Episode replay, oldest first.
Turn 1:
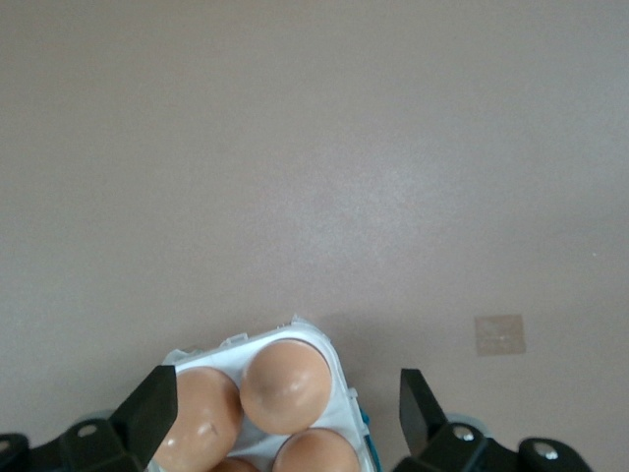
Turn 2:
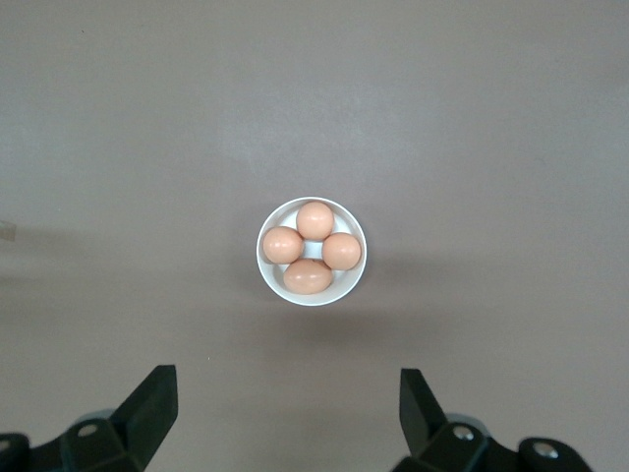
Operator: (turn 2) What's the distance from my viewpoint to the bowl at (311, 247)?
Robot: 0.444 m
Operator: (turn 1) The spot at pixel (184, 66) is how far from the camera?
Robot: 0.246 m
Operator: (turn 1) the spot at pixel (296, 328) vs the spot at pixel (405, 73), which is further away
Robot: the spot at pixel (405, 73)
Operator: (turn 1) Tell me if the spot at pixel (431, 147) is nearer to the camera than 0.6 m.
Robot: yes
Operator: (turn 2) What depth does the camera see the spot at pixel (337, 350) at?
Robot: 0.472 m
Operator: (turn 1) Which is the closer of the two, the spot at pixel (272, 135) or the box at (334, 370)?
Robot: the box at (334, 370)
